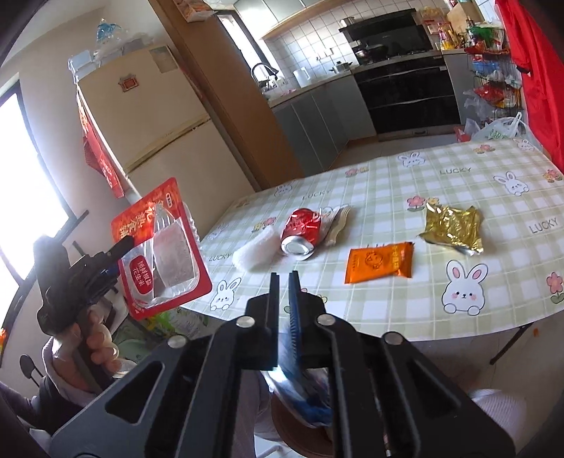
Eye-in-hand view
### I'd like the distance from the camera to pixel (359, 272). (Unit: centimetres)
about 33.9 centimetres

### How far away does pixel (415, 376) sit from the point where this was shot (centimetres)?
about 5.2 centimetres

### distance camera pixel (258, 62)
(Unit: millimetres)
about 2104 millimetres

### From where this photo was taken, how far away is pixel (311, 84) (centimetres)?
about 158.9 centimetres

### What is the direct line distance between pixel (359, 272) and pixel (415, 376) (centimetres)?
about 29.9 centimetres

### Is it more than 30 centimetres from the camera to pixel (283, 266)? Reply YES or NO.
YES

